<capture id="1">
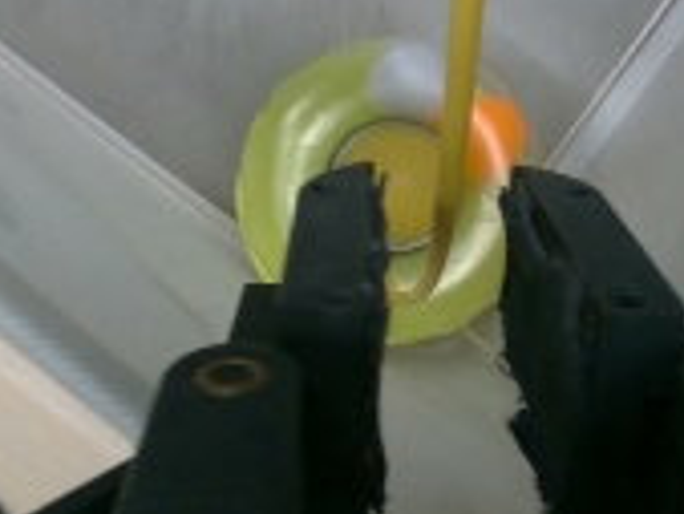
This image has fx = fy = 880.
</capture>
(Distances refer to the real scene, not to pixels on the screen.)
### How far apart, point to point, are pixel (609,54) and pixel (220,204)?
Roughly 14.0 cm in a straight line.

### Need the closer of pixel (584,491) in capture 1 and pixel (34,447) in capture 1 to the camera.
pixel (584,491) in capture 1

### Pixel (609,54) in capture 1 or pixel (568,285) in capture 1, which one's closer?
Pixel (568,285) in capture 1 is closer.

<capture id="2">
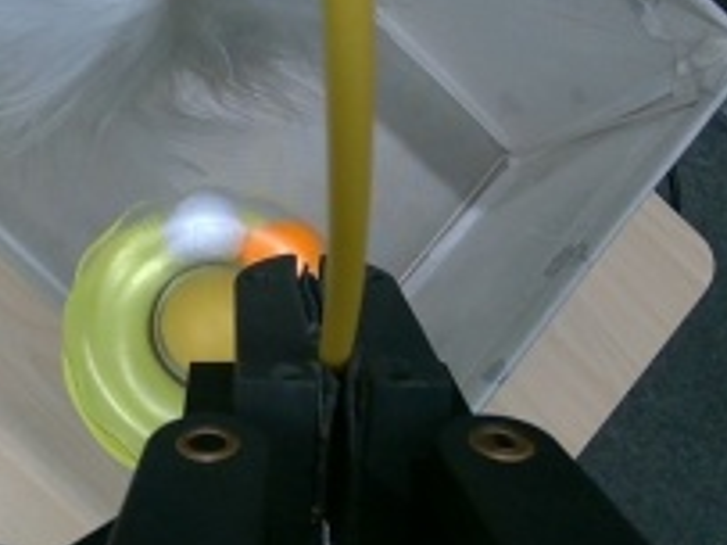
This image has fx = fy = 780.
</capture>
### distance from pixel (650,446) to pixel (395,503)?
Best guess: 126.3 cm.

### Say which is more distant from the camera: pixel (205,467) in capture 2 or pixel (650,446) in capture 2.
Pixel (650,446) in capture 2 is farther.

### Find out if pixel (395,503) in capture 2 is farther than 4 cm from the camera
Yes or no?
yes

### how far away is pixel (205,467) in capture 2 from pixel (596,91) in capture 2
approx 40.8 cm

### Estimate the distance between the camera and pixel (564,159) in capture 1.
Looks like 29.2 cm.

